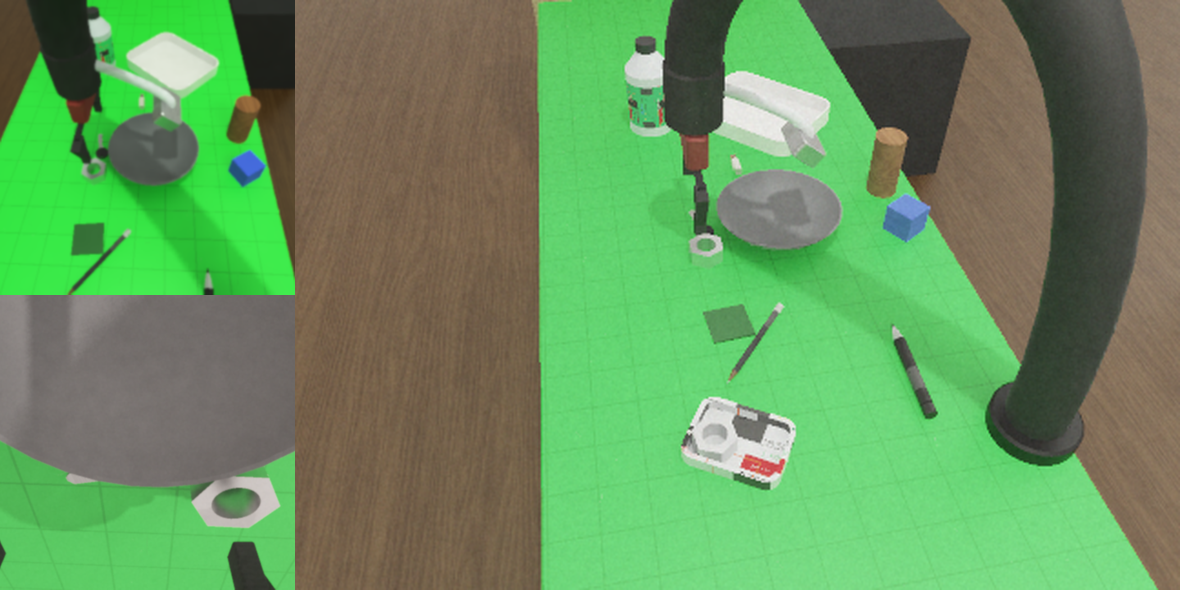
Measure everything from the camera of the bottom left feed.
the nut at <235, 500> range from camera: 16.1 cm
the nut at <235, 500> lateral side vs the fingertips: right
